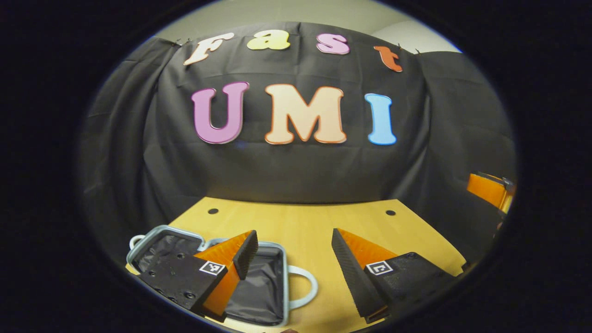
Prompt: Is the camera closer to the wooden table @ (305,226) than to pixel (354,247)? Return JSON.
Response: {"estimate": false}

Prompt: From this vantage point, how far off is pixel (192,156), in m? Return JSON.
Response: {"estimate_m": 0.620}

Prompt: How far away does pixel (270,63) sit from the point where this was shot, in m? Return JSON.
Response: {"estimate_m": 0.475}

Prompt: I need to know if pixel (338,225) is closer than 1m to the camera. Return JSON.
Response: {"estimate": true}

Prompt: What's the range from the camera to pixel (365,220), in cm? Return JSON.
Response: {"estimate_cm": 56.1}

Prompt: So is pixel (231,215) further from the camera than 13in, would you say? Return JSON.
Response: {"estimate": true}

